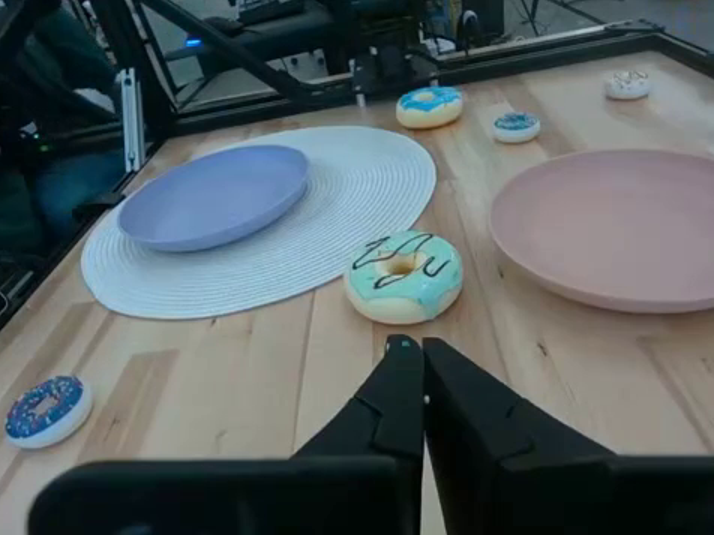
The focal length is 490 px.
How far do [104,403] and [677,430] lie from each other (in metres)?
0.328

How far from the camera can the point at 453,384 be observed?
80 mm

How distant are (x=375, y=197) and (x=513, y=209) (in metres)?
0.140

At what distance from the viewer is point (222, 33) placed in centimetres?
68.1

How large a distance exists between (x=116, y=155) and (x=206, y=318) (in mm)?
492

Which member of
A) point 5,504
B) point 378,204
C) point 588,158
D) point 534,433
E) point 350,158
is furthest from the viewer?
point 350,158

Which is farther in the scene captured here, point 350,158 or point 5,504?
point 350,158

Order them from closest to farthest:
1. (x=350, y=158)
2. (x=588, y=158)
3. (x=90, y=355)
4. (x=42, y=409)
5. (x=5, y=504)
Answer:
(x=5, y=504)
(x=42, y=409)
(x=90, y=355)
(x=588, y=158)
(x=350, y=158)

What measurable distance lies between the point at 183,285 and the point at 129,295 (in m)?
0.047

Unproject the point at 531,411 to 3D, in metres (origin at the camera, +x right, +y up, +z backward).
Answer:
(0.025, -0.021, -0.069)

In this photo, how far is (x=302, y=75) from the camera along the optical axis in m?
0.837

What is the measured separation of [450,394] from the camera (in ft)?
0.251

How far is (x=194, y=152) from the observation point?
677 millimetres

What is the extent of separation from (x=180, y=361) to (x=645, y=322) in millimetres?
298

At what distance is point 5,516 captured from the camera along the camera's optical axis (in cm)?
26.1

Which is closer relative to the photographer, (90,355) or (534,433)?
(534,433)

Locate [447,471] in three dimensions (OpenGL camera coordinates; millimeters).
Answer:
(15, -34, -80)

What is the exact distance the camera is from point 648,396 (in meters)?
0.241

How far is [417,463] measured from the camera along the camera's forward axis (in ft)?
0.196

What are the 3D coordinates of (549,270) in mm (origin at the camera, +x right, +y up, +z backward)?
(131, -2, -325)

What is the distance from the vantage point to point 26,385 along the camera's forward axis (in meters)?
0.346

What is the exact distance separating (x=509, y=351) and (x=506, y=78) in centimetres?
52.1

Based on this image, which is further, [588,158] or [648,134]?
[648,134]
